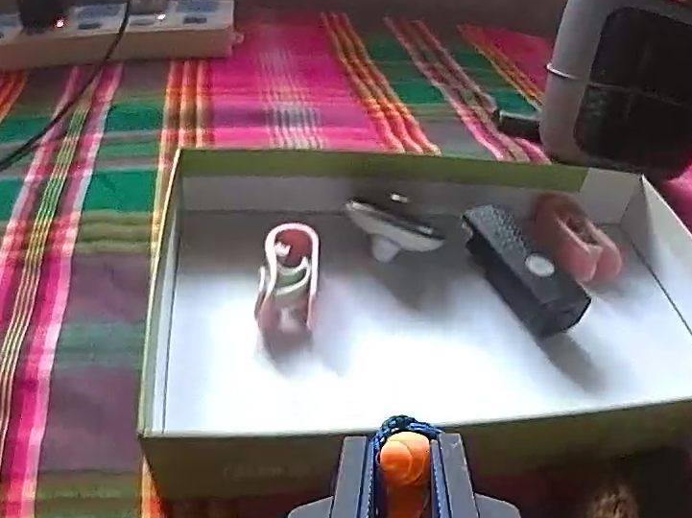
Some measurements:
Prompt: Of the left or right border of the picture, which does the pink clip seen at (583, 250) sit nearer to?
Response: right

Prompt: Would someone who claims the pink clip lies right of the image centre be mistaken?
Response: no

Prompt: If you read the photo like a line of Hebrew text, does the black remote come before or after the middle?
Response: before

